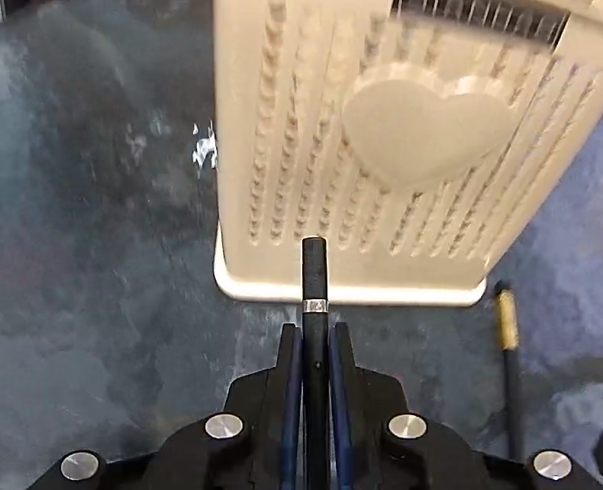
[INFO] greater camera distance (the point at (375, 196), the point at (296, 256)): the point at (296, 256)
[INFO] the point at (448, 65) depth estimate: 12.2 centimeters
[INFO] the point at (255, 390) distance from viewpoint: 9.9 centimeters
